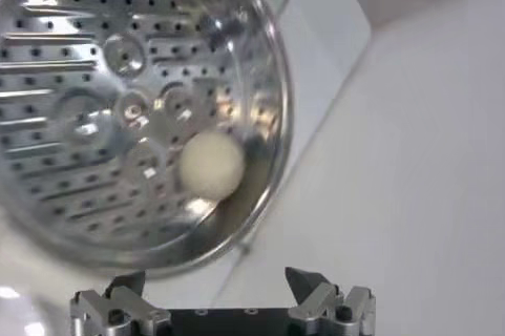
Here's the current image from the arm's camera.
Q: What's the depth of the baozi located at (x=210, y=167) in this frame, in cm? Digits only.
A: 36.9
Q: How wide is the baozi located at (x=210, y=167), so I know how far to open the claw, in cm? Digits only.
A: 7.2
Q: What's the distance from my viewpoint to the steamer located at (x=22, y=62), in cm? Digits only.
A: 29.0
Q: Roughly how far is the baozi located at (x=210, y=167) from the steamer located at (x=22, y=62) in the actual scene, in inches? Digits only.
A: 7.8
